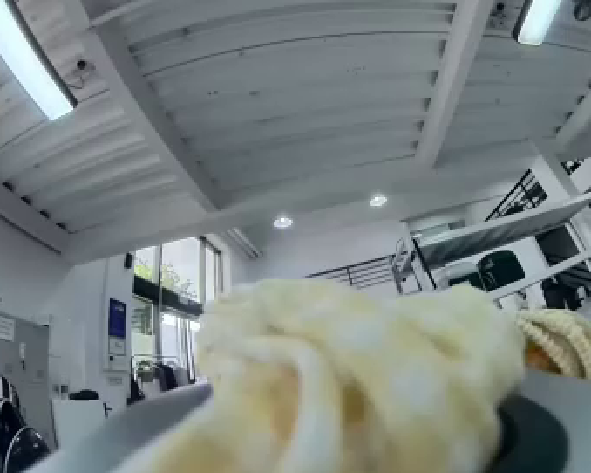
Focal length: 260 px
[request] Camera distance of pixel (515,4), in m? Return JSON.
[reply] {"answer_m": 0.86}
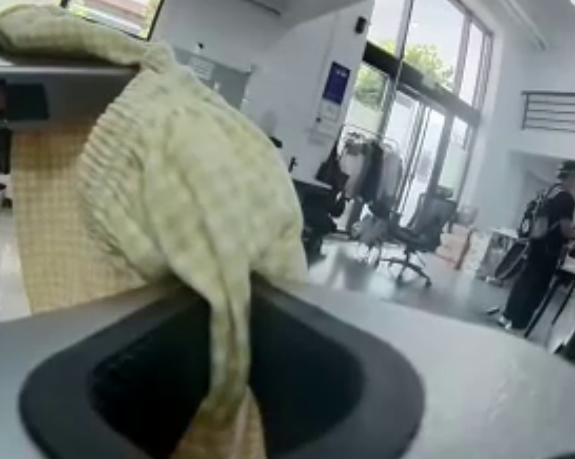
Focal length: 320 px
[request] Camera distance of pixel (234,78), in m? Return JSON.
[reply] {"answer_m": 2.53}
